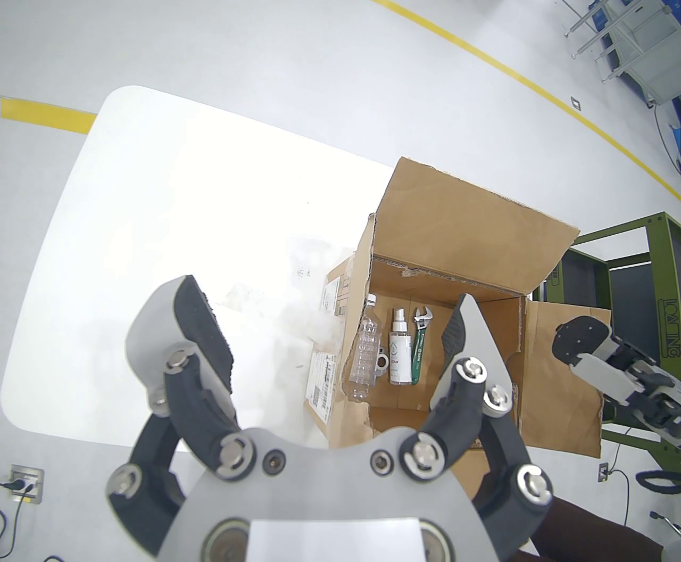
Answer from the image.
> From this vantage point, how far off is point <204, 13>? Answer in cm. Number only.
113.7
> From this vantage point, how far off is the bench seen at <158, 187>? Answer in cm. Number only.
42.0
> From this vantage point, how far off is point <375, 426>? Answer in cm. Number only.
36.7
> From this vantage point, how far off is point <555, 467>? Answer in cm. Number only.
130.6
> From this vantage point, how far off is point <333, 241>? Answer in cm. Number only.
49.9
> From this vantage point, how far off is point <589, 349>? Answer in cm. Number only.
23.3
